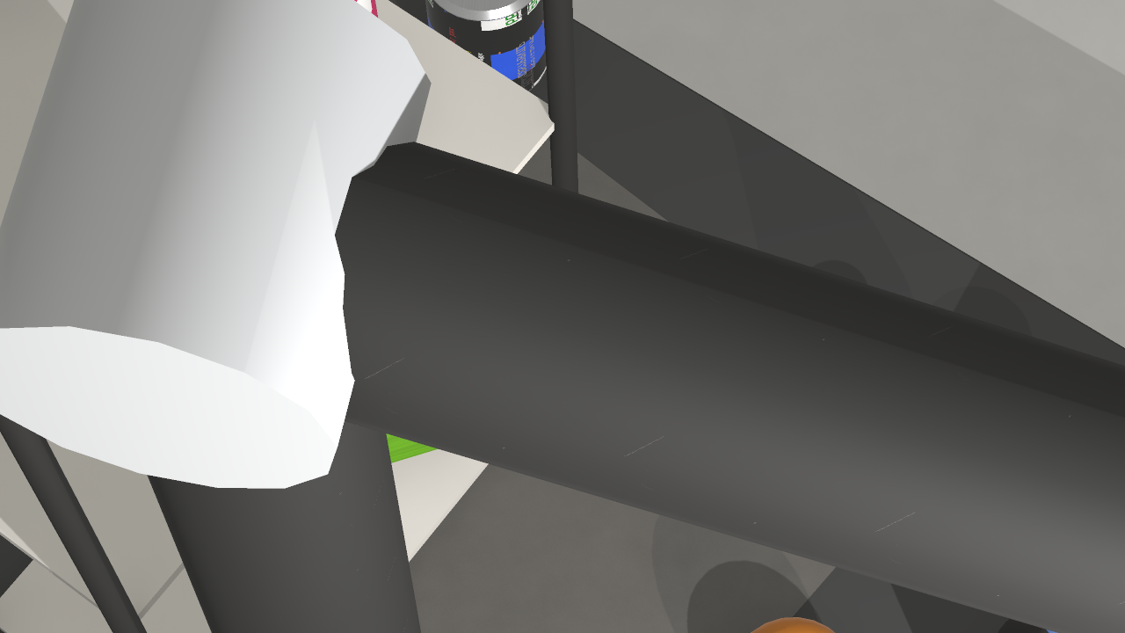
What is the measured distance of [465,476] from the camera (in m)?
1.576

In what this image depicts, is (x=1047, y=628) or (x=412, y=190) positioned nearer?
(x=412, y=190)

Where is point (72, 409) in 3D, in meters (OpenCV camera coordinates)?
(-0.139, 0.026, 0.765)

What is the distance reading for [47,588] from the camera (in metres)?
1.553

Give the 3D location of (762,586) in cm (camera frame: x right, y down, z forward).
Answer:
(11.6, 15.6, 155.3)

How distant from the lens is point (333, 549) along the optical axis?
3.060 ft

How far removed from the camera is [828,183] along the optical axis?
1.661 m

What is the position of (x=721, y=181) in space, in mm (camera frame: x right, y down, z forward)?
(98, -83, 1662)

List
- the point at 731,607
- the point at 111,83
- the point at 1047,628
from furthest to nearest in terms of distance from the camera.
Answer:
1. the point at 731,607
2. the point at 1047,628
3. the point at 111,83

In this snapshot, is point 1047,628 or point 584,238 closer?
point 584,238

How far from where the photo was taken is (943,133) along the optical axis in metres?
2.425

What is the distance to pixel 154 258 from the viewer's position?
0.714 meters

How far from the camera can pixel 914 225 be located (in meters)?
1.647

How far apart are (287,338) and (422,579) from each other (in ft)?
2.778

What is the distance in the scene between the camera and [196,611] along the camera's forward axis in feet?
5.070

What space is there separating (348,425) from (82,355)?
0.493 ft

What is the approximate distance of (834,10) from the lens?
248.0 centimetres

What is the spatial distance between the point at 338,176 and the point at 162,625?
841mm

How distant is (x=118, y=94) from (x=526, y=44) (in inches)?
35.68

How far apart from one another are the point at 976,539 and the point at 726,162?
2.958 feet

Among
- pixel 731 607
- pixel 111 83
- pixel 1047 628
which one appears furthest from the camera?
pixel 731 607

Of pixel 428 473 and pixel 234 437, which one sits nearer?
pixel 234 437

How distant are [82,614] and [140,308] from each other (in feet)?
2.858
